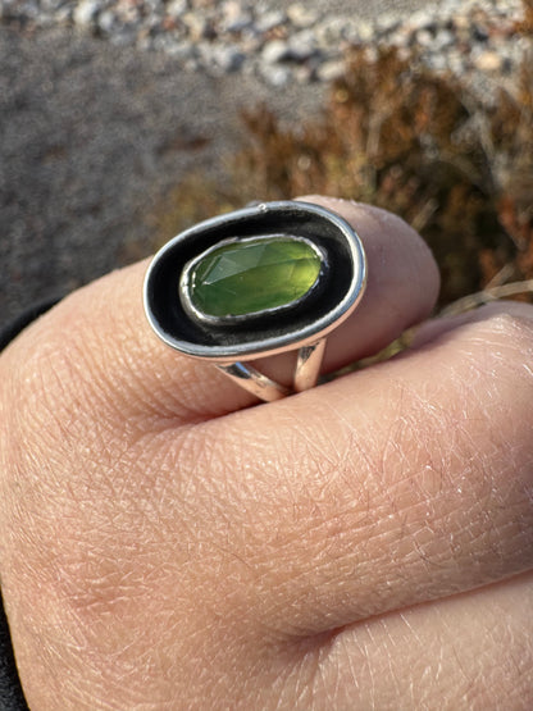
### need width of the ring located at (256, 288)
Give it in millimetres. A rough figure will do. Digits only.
20

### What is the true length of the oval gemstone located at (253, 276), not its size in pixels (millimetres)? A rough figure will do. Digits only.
12

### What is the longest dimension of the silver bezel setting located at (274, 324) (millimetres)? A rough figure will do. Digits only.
20

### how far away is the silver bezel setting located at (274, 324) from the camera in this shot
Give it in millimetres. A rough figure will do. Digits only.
93

